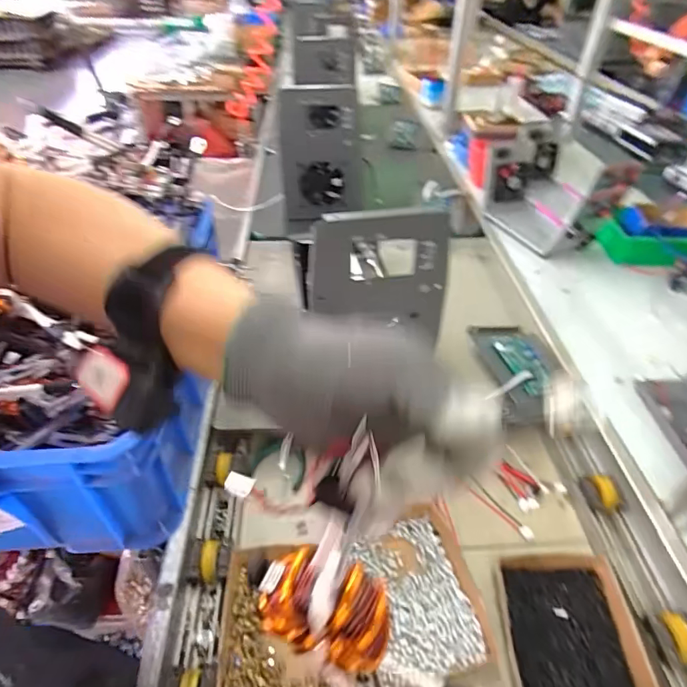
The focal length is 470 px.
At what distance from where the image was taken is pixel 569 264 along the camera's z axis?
1124mm

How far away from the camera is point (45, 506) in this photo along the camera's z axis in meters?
0.522

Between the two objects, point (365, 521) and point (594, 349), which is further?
point (594, 349)

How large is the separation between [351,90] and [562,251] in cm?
61.8

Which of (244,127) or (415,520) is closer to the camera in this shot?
(415,520)

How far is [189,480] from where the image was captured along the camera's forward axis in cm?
65.6

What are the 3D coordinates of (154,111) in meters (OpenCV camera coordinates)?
(-0.897, -1.098, 2.314)

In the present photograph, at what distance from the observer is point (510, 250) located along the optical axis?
45.57 inches

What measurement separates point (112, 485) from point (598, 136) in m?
2.040

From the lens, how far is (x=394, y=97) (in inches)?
85.42

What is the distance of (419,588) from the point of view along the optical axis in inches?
24.06

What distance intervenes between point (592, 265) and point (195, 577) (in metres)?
1.040

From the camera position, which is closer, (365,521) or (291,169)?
(365,521)

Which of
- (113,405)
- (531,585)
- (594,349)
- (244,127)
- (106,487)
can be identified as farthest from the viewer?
(244,127)

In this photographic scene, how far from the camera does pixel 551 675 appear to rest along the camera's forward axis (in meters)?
0.529

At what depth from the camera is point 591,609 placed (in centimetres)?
58.2

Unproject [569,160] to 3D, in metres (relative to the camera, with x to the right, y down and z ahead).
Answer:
(0.773, -0.623, 1.650)

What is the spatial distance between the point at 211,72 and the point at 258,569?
97.06 inches

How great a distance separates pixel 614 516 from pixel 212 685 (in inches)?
22.60

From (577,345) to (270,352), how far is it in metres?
0.902

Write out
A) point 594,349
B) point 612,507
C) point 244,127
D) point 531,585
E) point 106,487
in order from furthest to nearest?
point 244,127 > point 594,349 > point 612,507 > point 531,585 > point 106,487

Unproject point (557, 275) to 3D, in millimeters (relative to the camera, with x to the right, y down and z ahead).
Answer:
(486, -153, 1084)

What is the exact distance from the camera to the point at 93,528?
0.565 m
